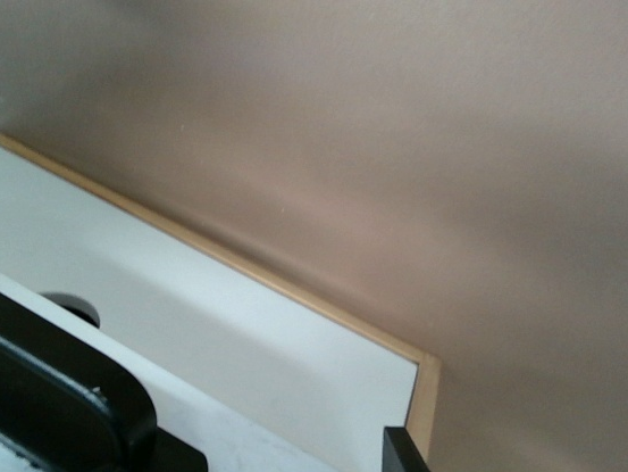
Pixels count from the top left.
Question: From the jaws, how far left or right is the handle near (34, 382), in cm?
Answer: About 6.9 cm to the left.

